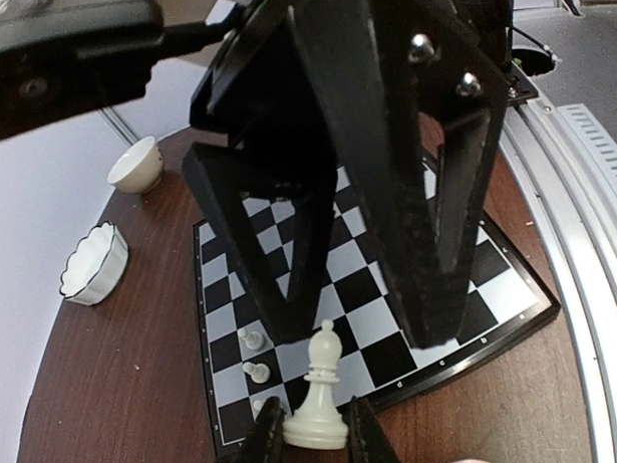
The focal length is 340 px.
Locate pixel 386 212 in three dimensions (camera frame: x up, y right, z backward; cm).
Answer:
(0.4, 1.5, -6.2)

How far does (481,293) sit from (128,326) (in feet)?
1.281

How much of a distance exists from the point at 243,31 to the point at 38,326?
64.2cm

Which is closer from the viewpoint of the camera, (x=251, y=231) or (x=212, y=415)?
(x=251, y=231)

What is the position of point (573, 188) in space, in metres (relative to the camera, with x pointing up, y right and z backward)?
(0.040, 0.238, -0.238)

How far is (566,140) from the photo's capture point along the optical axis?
268 millimetres

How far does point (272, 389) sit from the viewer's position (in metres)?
0.236

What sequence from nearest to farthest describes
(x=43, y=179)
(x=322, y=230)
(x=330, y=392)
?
(x=330, y=392) → (x=322, y=230) → (x=43, y=179)

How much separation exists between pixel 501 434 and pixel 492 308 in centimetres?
8.6

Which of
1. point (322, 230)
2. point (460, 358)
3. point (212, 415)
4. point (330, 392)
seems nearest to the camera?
point (330, 392)

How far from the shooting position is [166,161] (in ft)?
2.027

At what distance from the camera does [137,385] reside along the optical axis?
1.020 feet

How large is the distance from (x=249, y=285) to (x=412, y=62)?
0.084 m

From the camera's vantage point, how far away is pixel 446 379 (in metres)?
0.193

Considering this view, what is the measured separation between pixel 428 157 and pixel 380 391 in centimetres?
22.3

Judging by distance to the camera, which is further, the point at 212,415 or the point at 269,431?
the point at 212,415

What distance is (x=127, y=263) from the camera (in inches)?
18.06

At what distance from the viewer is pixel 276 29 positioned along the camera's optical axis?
0.071m

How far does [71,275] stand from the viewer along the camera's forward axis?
0.458 meters

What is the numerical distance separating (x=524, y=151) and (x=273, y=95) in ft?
0.982

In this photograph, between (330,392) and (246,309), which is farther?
(246,309)

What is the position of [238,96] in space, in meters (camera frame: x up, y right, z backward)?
(0.041, -0.021, -0.095)

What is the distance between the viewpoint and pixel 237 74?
3.37 inches
